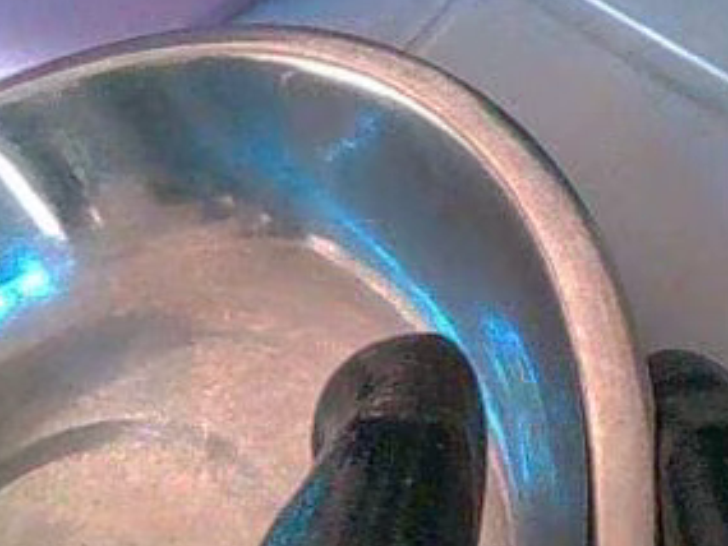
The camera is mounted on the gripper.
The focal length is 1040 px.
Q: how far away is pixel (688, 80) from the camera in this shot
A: 5 in
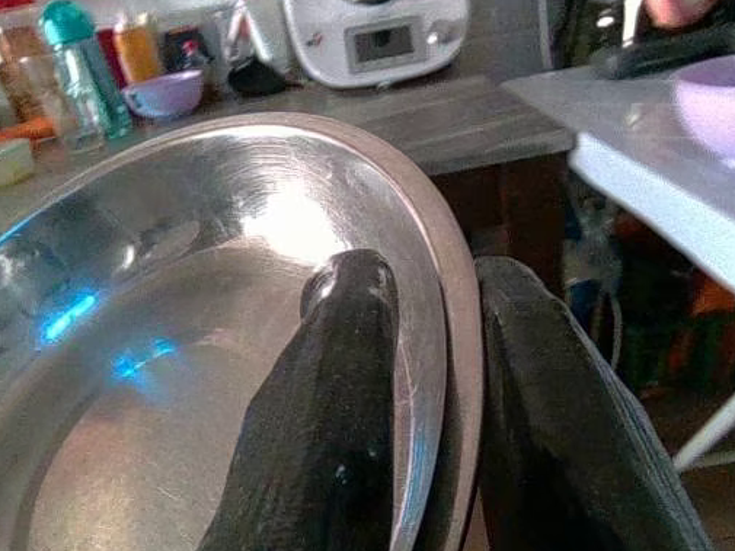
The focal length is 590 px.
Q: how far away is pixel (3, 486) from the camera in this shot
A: 6 in
